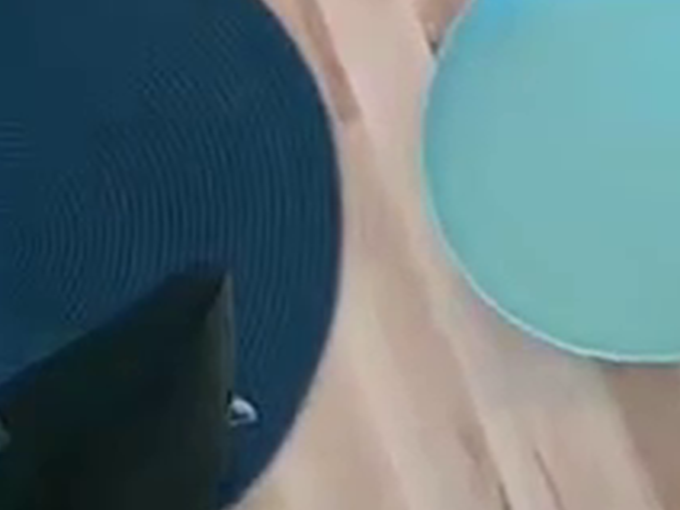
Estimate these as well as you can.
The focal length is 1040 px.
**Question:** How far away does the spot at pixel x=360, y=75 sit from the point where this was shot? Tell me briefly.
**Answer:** Estimated at 517 millimetres.

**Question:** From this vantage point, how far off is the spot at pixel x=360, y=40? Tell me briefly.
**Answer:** It's roughly 520 millimetres from the lens.

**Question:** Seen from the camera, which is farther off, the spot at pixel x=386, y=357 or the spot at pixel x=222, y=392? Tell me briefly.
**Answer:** Farther: the spot at pixel x=386, y=357

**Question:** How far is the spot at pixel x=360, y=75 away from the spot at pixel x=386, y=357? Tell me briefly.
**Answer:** About 140 millimetres apart.

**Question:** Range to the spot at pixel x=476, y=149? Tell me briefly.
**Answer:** 472 millimetres.

